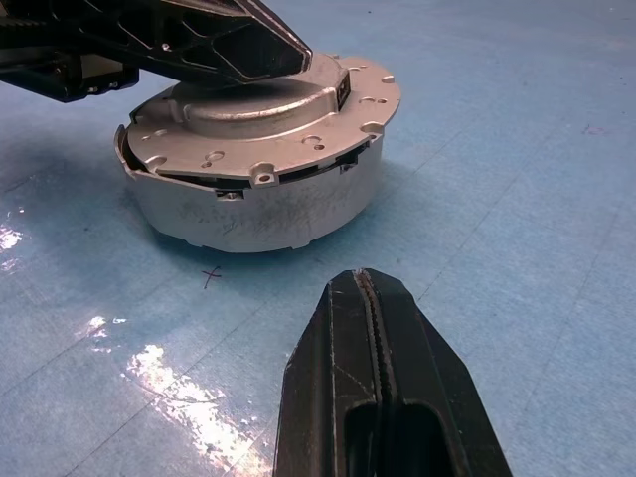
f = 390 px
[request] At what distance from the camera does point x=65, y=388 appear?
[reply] 106 millimeters.
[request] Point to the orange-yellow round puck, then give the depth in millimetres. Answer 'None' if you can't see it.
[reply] None
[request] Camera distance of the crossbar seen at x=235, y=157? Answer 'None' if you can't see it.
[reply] None
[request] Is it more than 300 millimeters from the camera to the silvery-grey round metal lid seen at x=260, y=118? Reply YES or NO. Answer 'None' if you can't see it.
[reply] NO.
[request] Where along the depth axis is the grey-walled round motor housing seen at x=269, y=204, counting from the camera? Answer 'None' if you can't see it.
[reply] The depth is 112 millimeters.
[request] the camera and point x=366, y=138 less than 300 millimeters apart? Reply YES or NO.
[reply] YES.
